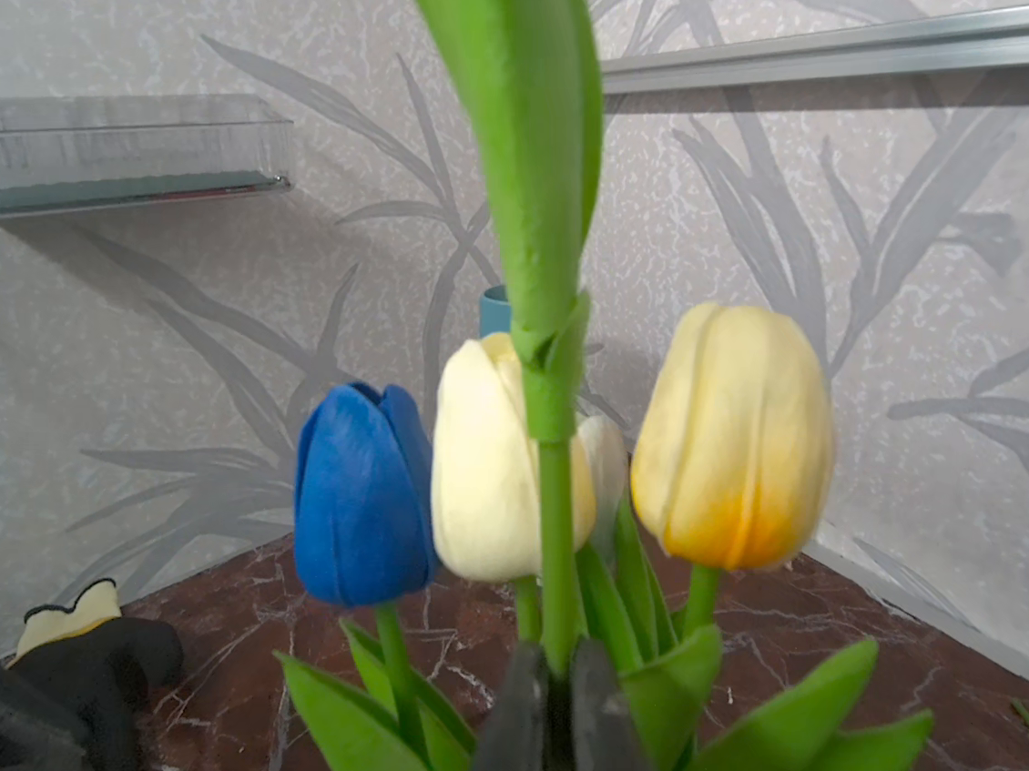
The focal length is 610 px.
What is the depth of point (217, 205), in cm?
60.1
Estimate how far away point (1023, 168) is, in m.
0.39
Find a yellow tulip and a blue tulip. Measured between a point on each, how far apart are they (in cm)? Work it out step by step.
Yellow tulip: pixel (733, 451), depth: about 10.1 cm
Blue tulip: pixel (363, 474), depth: about 12.4 cm
Gap across the image: about 6.9 cm
Depth gap = 12.4 - 10.1 = 2.3 cm
Distance = sqrt(gap across the image^2 + depth gap^2) = sqrt(6.9^2 + 2.3^2) = 7.3 cm
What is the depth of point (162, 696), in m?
0.45
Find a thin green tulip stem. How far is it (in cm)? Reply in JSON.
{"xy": [393, 644], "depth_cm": 14.5}
